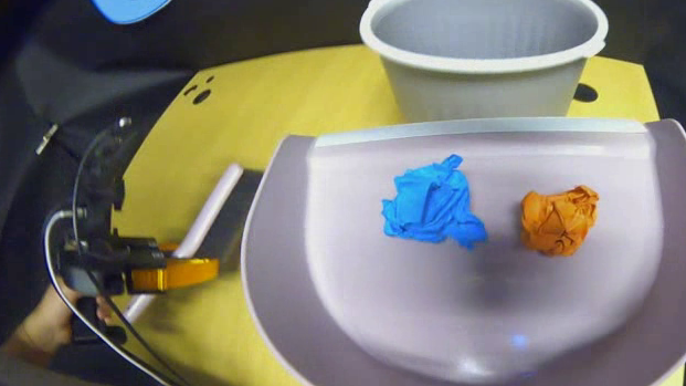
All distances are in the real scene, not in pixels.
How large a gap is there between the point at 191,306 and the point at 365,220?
28.2cm

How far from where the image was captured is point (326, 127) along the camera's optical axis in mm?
418

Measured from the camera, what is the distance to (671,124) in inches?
4.73

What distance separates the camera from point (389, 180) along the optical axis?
0.618 feet

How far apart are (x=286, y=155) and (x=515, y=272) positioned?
0.142 meters

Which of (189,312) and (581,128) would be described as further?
(189,312)

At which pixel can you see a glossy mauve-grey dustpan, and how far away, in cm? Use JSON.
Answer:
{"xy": [485, 281], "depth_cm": 14.8}

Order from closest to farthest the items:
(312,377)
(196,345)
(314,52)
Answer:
(312,377), (196,345), (314,52)

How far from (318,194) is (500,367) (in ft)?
0.467

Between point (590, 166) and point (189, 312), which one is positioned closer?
point (590, 166)

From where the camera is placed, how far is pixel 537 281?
13.7 cm

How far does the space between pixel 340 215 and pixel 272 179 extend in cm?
4.4

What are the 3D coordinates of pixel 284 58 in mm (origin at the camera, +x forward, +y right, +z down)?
(560, -119, -254)

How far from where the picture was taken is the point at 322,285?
18.0cm

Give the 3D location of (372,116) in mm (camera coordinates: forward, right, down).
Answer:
(403, 29, -99)

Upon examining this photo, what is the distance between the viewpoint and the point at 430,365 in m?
0.138

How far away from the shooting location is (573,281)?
12.9 cm

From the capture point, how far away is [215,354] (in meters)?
0.319
